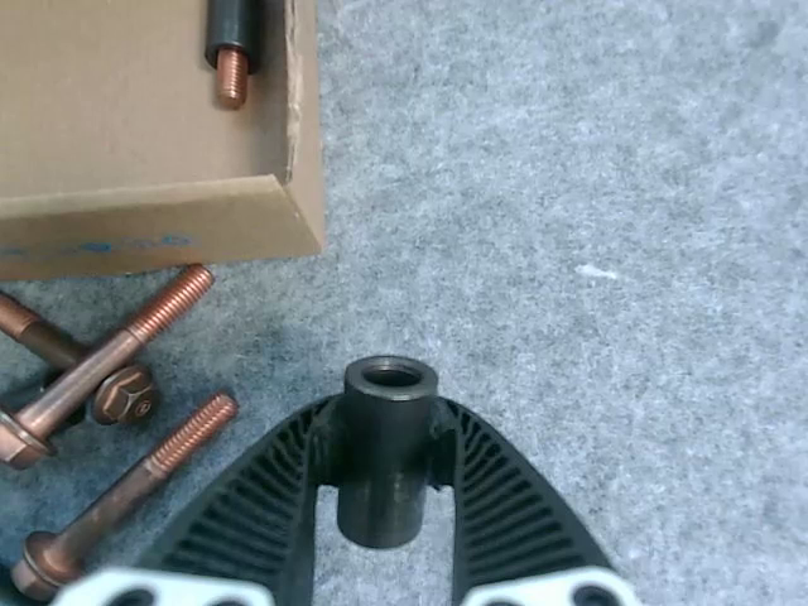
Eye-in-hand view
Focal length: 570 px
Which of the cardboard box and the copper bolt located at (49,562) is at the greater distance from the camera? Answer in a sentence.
The cardboard box is further.

